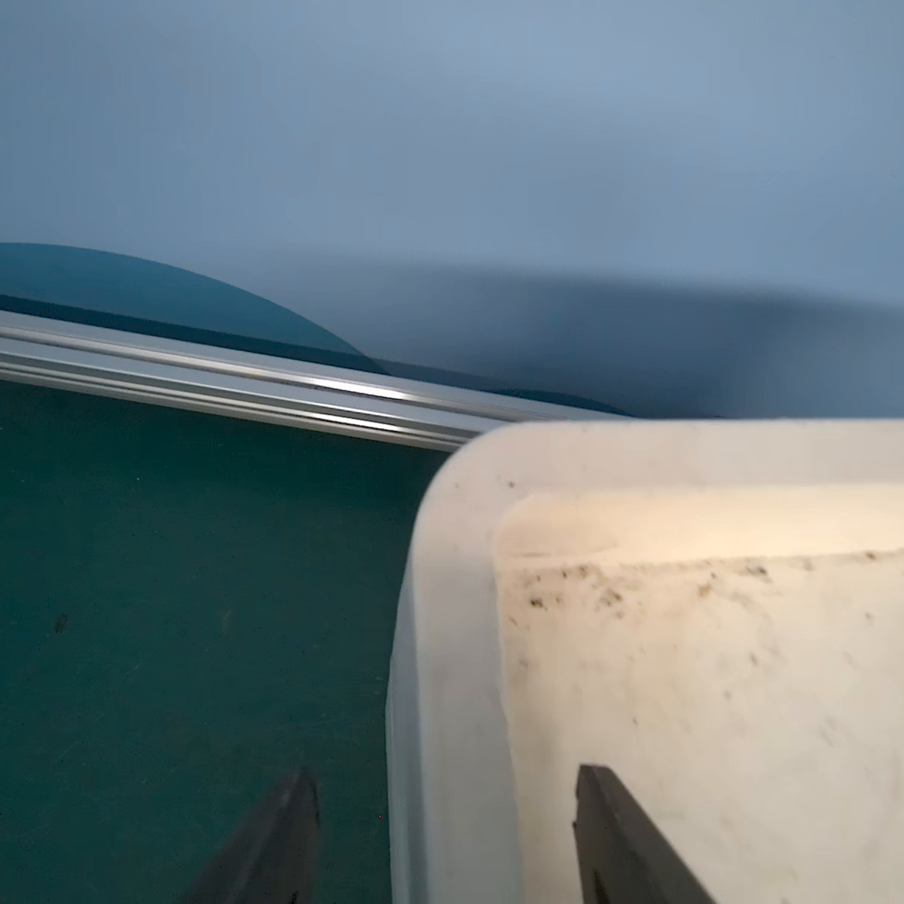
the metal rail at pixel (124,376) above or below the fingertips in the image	Above
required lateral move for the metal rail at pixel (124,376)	Left
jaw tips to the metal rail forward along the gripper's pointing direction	25.0 cm
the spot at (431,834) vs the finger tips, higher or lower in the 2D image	Lower
